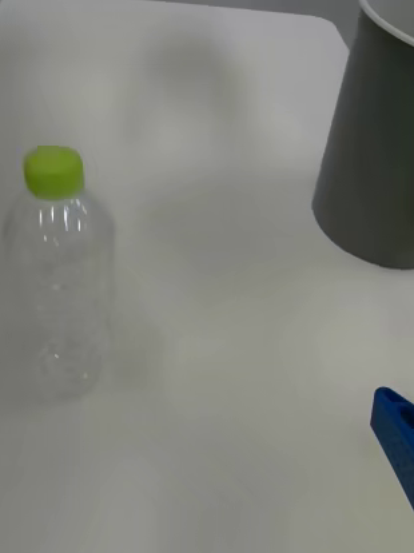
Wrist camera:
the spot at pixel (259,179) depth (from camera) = 0.628 m
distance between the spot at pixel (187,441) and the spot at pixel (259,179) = 0.341 m
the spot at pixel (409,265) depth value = 0.553 m
